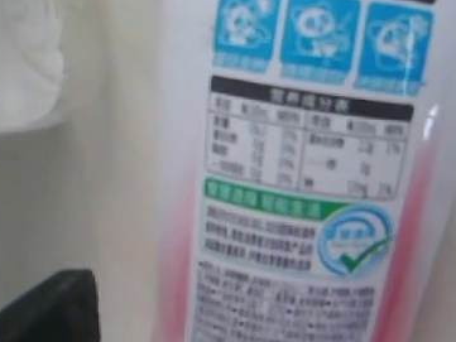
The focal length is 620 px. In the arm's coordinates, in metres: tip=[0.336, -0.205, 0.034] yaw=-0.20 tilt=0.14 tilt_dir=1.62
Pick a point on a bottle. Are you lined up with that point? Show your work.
Bottle: at (317, 193)
Going straight down, the gripper lands at: (310, 318)
Error right in the image ≈ 0.001 m
Error up in the image ≈ 0.028 m
Image right, in the arm's axes = (cos(yaw), sin(yaw)) = (cos(-0.20), sin(-0.20)) = (0.980, -0.199)
Image up, in the arm's axes = (-sin(yaw), cos(yaw)) = (0.199, 0.980)
Move = error right · image right + error up · image up = 0.001 · (0.980, -0.199) + 0.028 · (0.199, 0.980) = (0.007, 0.027) m
New position = tip + move = (0.336, -0.205) + (0.007, 0.027) = (0.343, -0.178) m
Distance to move = √(0.007² + 0.027²) = 0.028 m
Lined up (within 0.02 m)? 0.028 ≥ 0.02, so no
